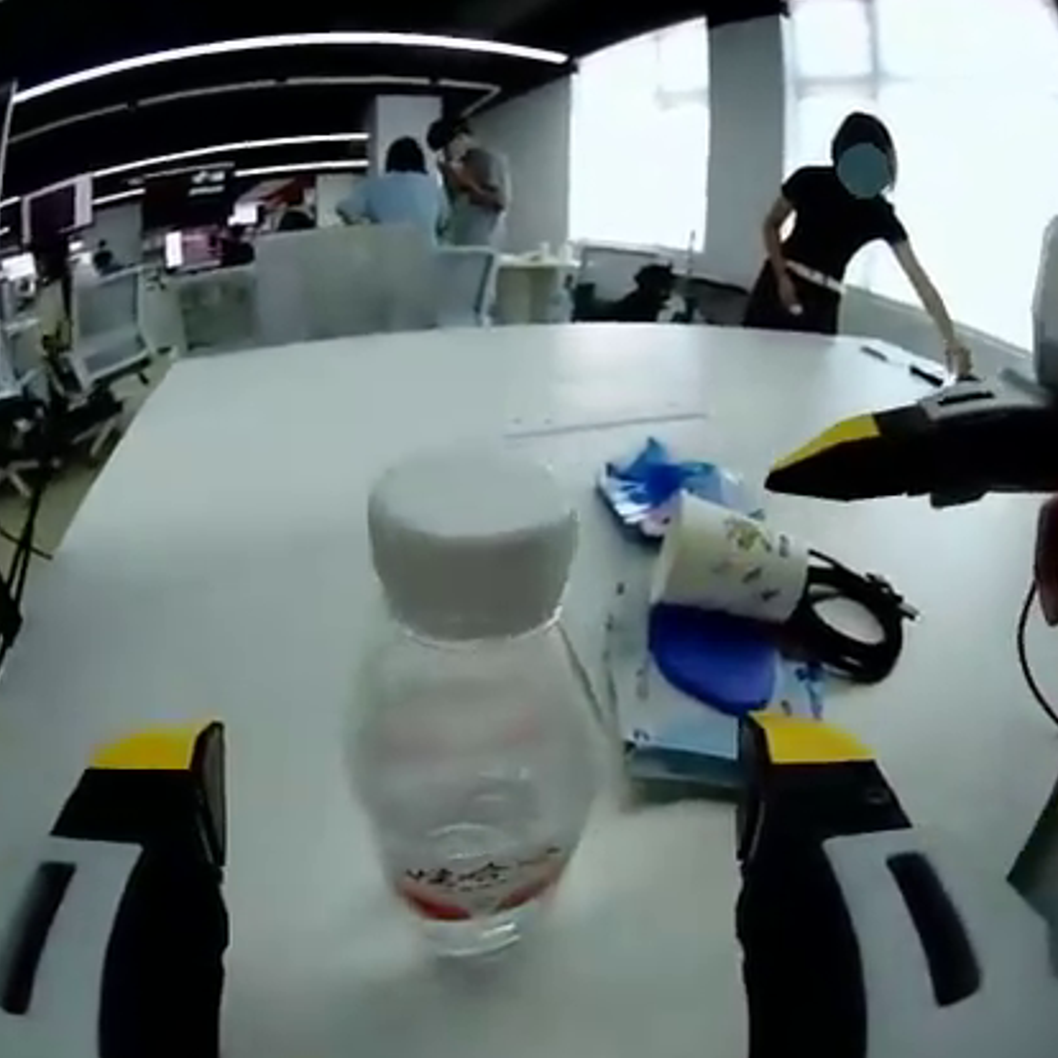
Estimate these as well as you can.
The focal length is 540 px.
1. Let me know the depth of the bottle. (in inches) Just the number.
3.2
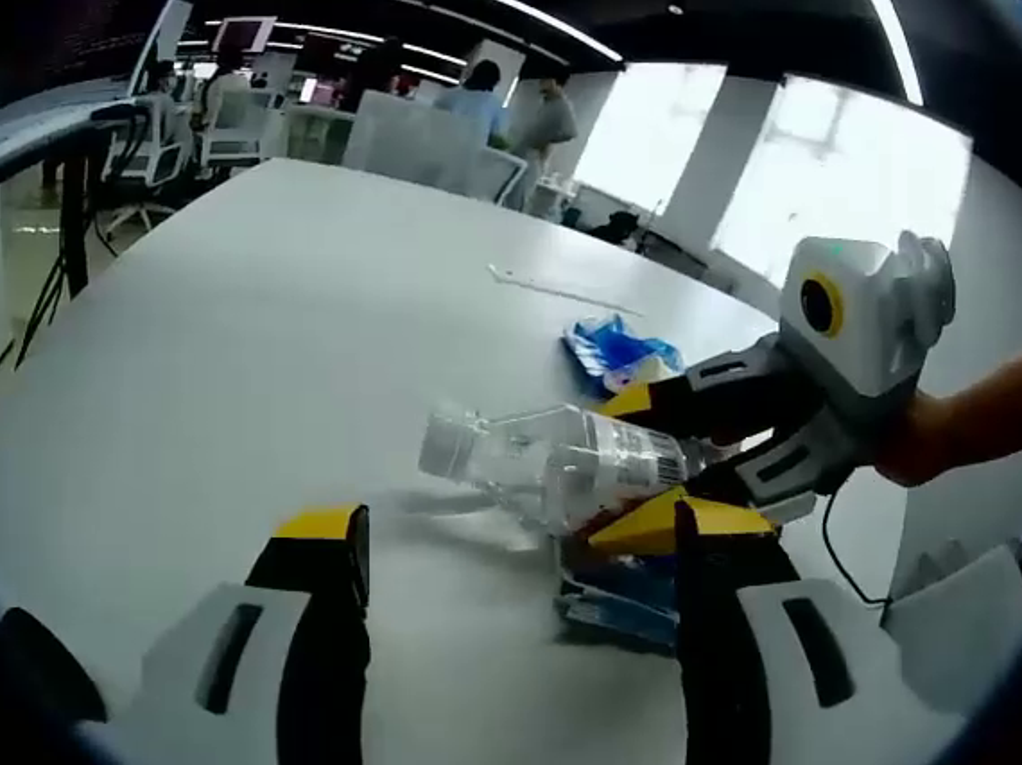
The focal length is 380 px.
2. Let me know the depth of the bottle. (in inches) Just the number.
5.7
